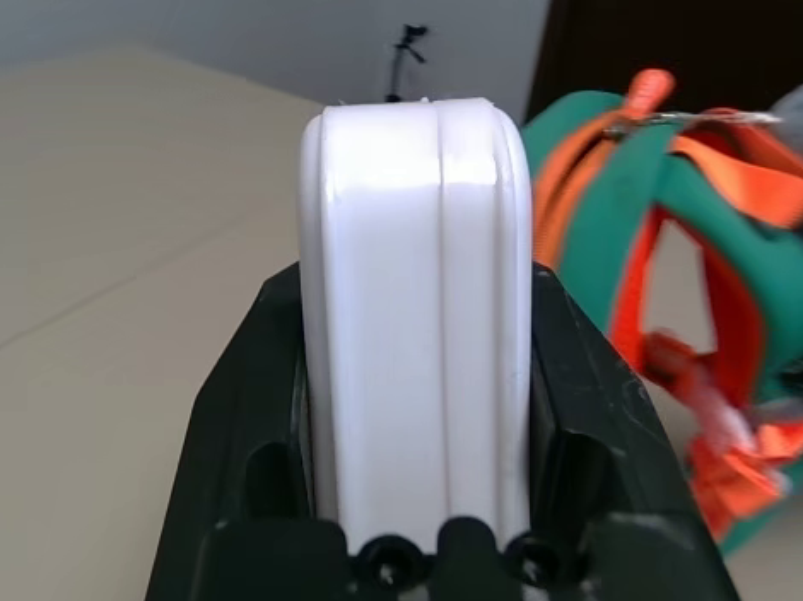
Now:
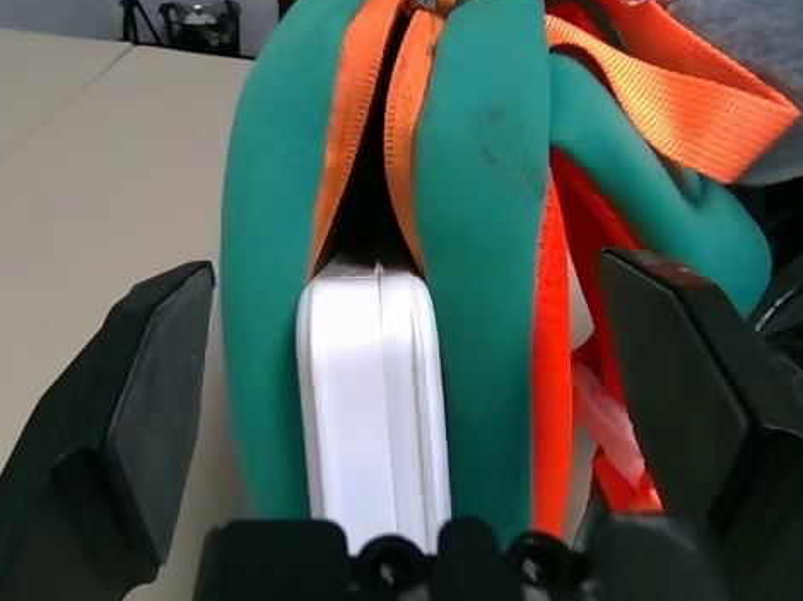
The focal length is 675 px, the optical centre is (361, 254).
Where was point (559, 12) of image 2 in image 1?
[698, 118]
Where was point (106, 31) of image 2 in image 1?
hidden
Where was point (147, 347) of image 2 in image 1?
on the gripper
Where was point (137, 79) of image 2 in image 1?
hidden
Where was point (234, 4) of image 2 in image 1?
hidden
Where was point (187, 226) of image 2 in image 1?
hidden
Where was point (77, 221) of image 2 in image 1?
hidden
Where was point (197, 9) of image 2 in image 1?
hidden
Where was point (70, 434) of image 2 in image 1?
on the gripper
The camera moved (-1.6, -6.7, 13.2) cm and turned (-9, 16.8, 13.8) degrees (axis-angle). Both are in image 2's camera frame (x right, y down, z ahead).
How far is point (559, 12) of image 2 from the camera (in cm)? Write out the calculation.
In image 1: (698, 118)
Lens distortion: small
Without the rotation = (698, 118) rotated by (9, -16.8, -13.8) degrees = (437, -31)
Shift in x = 437 - 559 = -122 px
Pixels from centre = 437 - 361 = 76 px
Depth = (focal length × move right - pixels from centre × move ahead) / shift = (675 × (-1.6) - 76 × 13.2) / (-122) = (-1080 - 1003.2) / (-122) = -2083.2 / (-122) = 17.1 cm
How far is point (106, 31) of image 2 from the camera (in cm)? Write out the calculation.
In image 1: hidden, so can't triangulate
Estimated depth ≈ 263.8 cm
